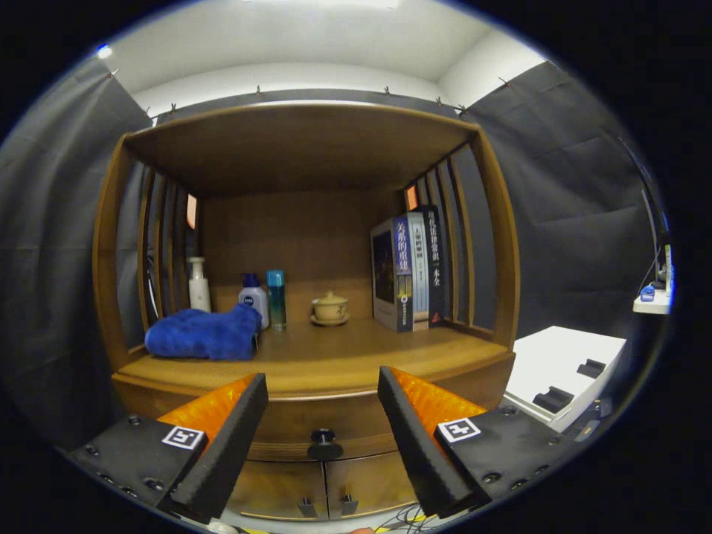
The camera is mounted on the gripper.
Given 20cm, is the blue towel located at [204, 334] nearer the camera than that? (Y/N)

N

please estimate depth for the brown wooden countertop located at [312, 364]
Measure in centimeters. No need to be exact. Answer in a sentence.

The camera is 31cm from the brown wooden countertop located at [312, 364].

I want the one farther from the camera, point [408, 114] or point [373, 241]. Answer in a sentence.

The more distant is point [373, 241].

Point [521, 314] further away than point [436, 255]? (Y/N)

Y

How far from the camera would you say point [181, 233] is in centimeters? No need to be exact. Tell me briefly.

43cm or so.

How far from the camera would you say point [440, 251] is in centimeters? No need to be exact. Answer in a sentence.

It's 47cm away.

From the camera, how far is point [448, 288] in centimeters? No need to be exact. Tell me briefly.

Somewhere near 46cm.

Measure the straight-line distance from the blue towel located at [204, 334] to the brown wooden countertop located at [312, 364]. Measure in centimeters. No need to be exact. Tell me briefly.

Best guess: 16cm.

